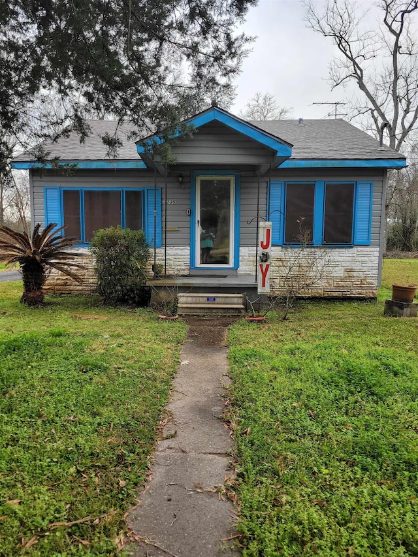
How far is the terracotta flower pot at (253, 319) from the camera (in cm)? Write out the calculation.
Endpoints: (245, 318), (265, 318)
Real span ≈ 36.9 cm
Apparent span = 265 - 245 = 20 px
Focal length ≈ 370 px
Depth = focal length · real span / apparent span = 370 · 36.9 / 20 = 682.6 cm
